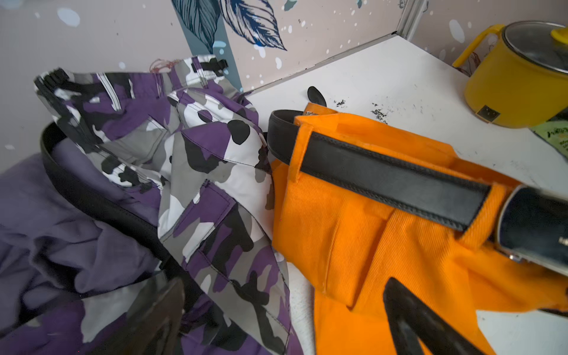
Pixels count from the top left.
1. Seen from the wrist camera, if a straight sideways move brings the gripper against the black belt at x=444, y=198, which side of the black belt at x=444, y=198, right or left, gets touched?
left
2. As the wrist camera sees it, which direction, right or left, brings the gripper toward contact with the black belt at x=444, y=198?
right
